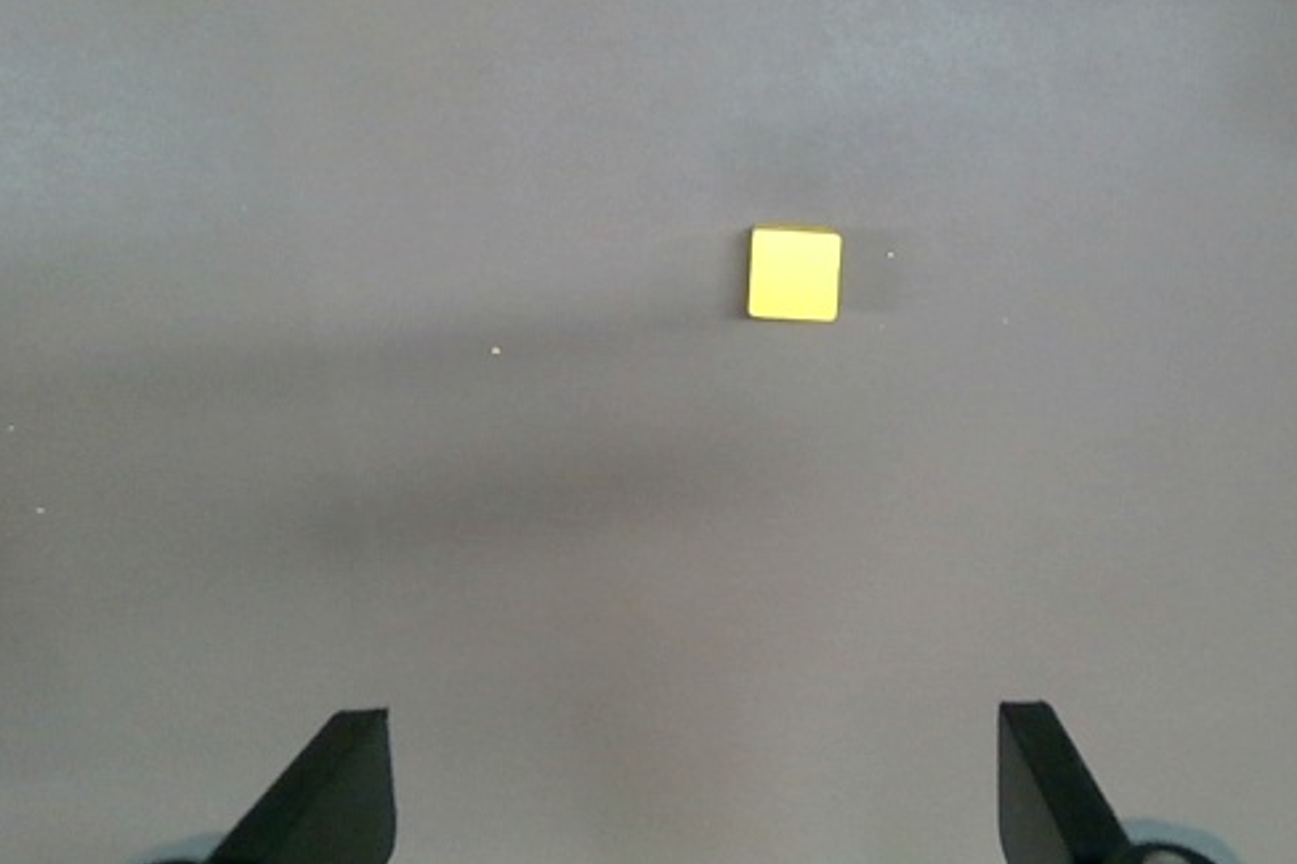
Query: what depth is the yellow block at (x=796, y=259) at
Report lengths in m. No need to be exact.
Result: About 0.58 metres.
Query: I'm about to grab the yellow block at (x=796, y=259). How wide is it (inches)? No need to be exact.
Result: About 2 inches.
